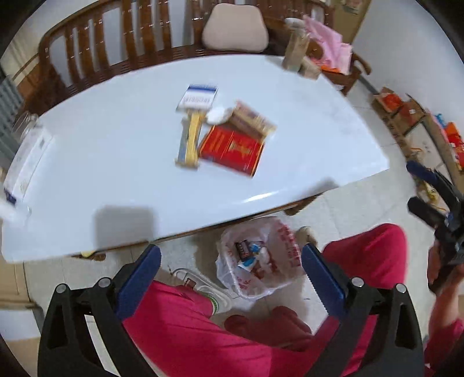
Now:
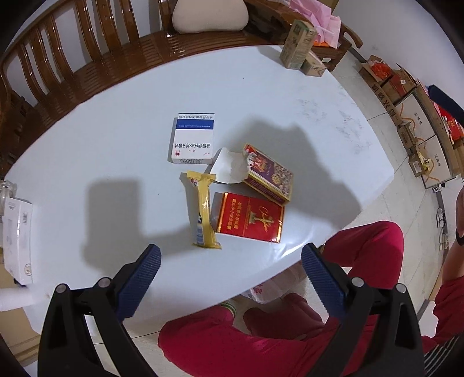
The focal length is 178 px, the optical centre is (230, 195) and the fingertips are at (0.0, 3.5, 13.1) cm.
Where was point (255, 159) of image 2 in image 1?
[242, 107]
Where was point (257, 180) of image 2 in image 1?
[239, 117]
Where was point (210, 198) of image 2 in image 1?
[199, 129]
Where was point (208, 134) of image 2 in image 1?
[210, 95]
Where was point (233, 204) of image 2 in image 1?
[217, 134]
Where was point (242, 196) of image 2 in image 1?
[227, 131]
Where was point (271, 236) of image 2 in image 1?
[247, 167]
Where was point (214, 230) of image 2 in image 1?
[196, 150]
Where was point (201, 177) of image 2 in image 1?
[196, 114]
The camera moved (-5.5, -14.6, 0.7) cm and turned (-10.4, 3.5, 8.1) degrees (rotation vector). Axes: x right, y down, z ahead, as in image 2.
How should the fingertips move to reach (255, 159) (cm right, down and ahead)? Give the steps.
Same point in image 1: (242, 107)
Lens distortion: too large to triangulate
Depth: about 23.8 cm
Right of the camera: about 3.5 cm
Down from the camera: about -4.9 cm
From the fingertips = (right, down, depth) - fingertips = (3.5, -4.9, 23.8) - (0.0, 3.5, 13.1) = (3.5, -8.4, 10.7) cm
Between the fingers? no
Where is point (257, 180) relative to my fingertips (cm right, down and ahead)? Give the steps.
Same point in image 1: (239, 117)
Lens distortion: too large to triangulate
Depth: about 22.0 cm
Right of the camera = (x - centre x) * depth / focal length = (257 - 230) * 22.0 / 178 = 3.3 cm
Down from the camera = (y - centre y) * depth / focal length = (180 - 195) * 22.0 / 178 = -1.9 cm
From the fingertips = (right, down, depth) - fingertips = (3.3, -1.9, 22.0) - (0.0, 3.5, 13.1) = (3.3, -5.4, 8.9) cm
Between the fingers? no
